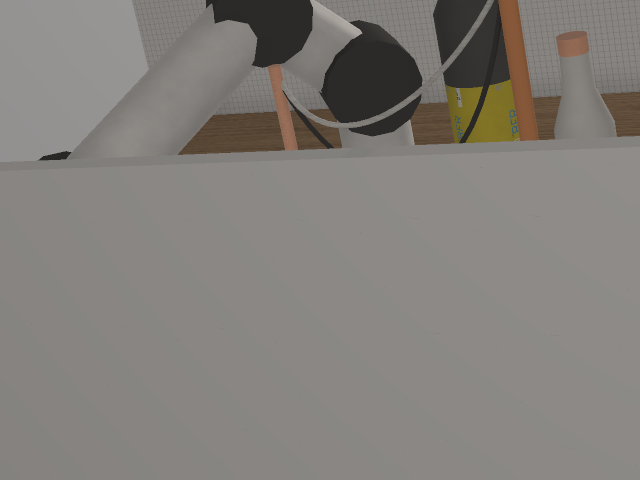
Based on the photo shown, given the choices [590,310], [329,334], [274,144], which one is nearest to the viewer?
[590,310]

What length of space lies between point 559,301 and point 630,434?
10.3 cm

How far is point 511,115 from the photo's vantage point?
1687 mm

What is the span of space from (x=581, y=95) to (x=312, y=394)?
1.724ft

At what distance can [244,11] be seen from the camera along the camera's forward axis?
5.415 ft

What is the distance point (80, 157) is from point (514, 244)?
2.236 ft

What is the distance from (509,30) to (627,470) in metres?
0.413

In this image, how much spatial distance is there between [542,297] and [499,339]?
1.85 inches

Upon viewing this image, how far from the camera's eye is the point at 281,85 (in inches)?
56.85

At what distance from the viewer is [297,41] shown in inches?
65.74

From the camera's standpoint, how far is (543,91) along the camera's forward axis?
2.127 m

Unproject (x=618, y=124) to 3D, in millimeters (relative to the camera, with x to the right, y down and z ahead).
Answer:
(377, -146, 1957)

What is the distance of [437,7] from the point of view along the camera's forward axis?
1.676m

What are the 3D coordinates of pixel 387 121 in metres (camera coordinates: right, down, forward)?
(0.075, -0.131, 1.714)

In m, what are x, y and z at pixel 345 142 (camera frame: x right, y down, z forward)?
(0.029, -0.111, 1.761)

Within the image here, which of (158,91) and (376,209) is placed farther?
(158,91)

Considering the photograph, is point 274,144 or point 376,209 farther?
point 274,144

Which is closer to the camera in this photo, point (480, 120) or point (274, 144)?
point (480, 120)

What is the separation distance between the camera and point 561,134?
151.9 centimetres

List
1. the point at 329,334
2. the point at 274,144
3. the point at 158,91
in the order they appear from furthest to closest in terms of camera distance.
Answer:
the point at 274,144
the point at 158,91
the point at 329,334

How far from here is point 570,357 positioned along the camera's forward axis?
1018 mm

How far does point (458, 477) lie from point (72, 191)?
35.0 cm

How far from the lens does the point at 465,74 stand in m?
1.672
